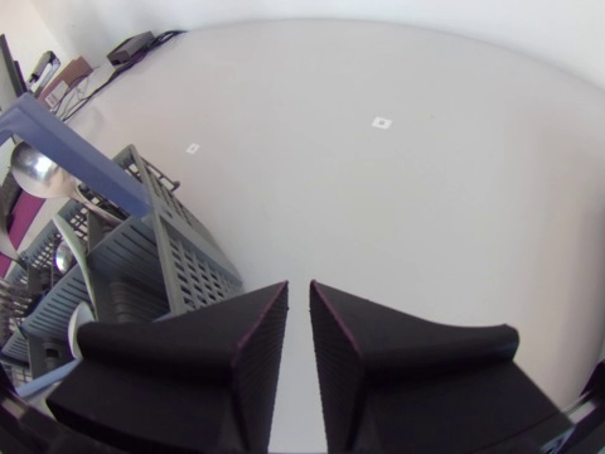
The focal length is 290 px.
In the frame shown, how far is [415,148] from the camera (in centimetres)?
25.3

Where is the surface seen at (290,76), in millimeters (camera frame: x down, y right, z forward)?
(-214, -17, 368)

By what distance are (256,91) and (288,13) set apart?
29.9 cm

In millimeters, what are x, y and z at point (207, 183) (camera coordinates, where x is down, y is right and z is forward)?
(-47, -105, 302)

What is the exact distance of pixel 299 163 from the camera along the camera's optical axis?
28.0cm

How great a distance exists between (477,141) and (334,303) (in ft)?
0.837

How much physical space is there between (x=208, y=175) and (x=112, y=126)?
0.368 m

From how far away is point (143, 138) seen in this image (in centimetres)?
40.3

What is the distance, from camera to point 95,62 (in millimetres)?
1311

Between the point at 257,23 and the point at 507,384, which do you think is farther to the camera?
the point at 257,23

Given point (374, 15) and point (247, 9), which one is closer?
point (374, 15)

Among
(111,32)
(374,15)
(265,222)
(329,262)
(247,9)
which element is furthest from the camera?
(111,32)

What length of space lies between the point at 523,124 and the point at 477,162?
9.6cm

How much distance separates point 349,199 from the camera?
245mm

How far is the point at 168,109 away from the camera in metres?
0.426

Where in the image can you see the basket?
(151,240)

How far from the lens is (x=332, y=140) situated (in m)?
0.285

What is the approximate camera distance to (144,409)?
0.036 m
